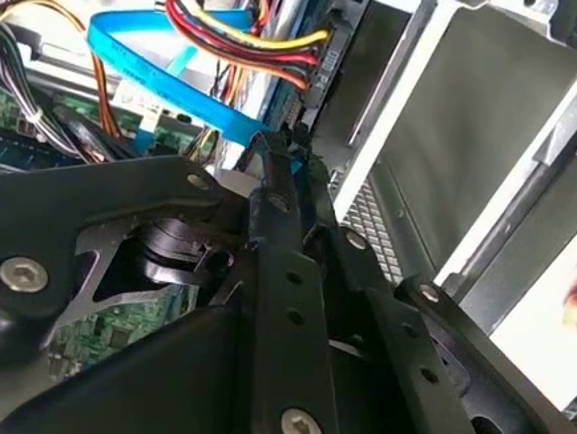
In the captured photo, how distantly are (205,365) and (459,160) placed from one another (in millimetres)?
189

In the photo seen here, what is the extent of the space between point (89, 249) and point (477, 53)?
0.681 feet

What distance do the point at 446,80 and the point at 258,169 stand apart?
0.163 meters

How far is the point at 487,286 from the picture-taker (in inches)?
6.91

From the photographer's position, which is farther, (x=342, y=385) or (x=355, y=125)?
(x=355, y=125)

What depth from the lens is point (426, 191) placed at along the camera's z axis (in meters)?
0.258

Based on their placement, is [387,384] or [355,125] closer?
[387,384]

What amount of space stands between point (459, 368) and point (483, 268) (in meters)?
0.069

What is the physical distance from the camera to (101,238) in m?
0.089

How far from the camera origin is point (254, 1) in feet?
0.652

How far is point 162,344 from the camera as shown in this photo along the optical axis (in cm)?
7.4

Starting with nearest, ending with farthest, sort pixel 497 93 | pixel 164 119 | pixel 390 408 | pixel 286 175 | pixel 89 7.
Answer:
pixel 390 408 → pixel 286 175 → pixel 497 93 → pixel 89 7 → pixel 164 119

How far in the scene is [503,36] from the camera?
0.223 metres

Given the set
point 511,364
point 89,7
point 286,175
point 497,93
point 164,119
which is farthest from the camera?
point 164,119

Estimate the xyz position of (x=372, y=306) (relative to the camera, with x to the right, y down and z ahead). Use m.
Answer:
(0.015, 0.016, 0.099)

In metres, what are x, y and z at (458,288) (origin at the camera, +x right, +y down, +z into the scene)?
(0.056, 0.024, 0.181)

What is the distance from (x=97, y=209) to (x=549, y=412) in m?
0.088

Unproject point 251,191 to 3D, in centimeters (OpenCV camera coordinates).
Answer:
(-0.9, -0.6, 12.7)

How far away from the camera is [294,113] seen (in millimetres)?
161

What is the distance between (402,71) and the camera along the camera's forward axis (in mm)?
153

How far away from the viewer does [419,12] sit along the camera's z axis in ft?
0.480

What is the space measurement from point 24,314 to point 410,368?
0.189 ft

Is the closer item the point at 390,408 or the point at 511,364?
the point at 390,408
